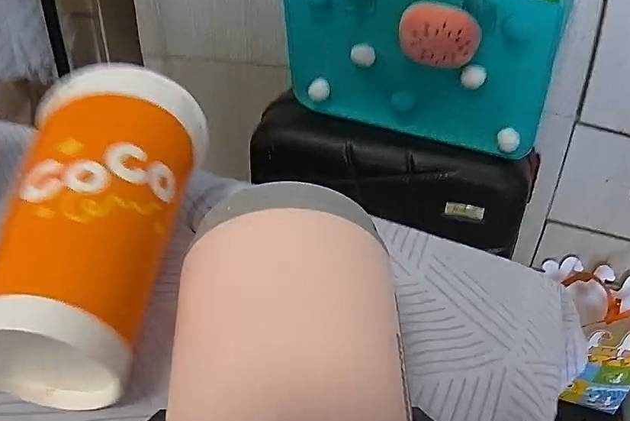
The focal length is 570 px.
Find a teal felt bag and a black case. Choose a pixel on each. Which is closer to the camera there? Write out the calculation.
Teal felt bag: pixel (431, 21), depth ≈ 47.8 cm
Black case: pixel (393, 181), depth ≈ 64.8 cm
Compare the depths: 47.8 < 64.8
Answer: teal felt bag
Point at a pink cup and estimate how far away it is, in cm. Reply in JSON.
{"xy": [286, 372], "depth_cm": 10.9}
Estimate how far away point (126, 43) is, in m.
1.054
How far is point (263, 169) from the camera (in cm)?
69.5
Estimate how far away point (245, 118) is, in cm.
89.1
